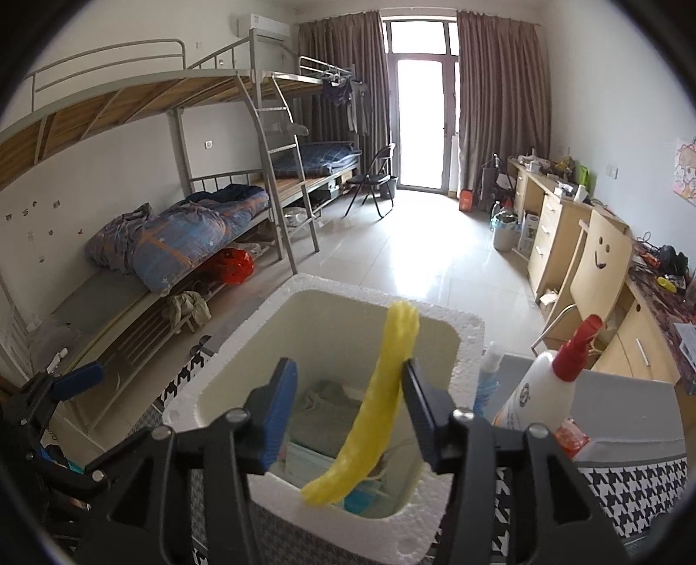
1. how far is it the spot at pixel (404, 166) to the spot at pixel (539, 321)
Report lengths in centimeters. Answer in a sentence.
Measured point to point, the spot at pixel (404, 166) and the spot at pixel (539, 321) are 282.1 centimeters apart.
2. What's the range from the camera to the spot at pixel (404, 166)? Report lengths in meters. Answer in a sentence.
The distance from the camera to the spot at pixel (404, 166) is 3.372 meters.
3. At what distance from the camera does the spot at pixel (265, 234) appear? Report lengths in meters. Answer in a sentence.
The spot at pixel (265, 234) is at a depth of 2.241 meters.
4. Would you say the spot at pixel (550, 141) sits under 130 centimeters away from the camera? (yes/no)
no
